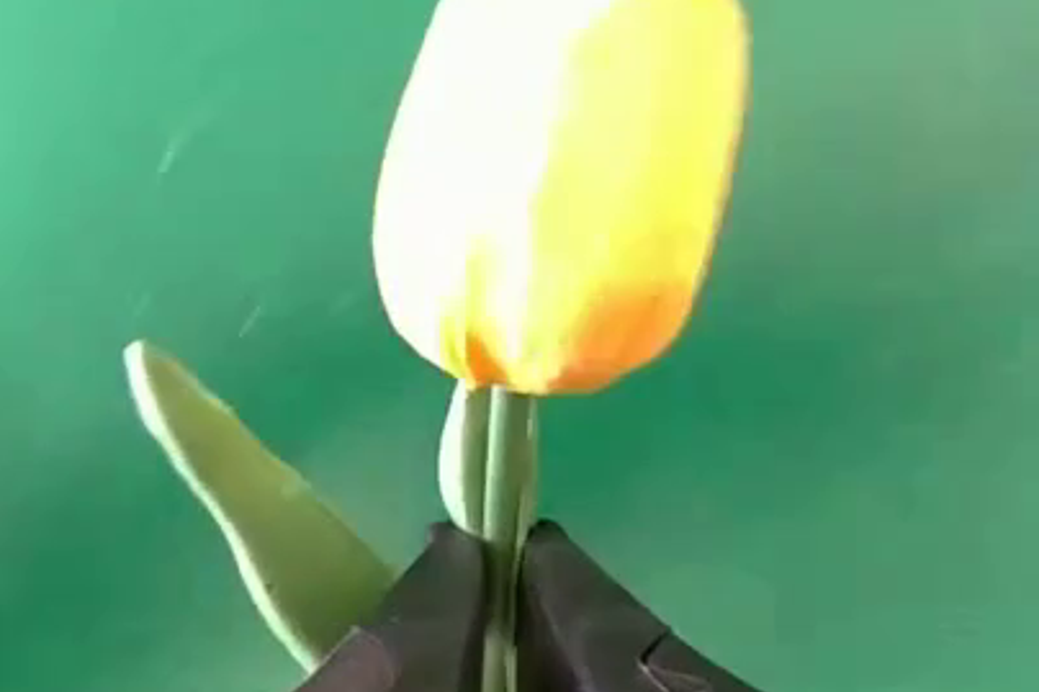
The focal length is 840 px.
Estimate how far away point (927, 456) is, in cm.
13.7
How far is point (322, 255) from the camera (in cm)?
14.2
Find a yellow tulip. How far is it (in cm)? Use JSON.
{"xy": [567, 127], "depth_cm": 8.6}
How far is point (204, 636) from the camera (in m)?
0.163
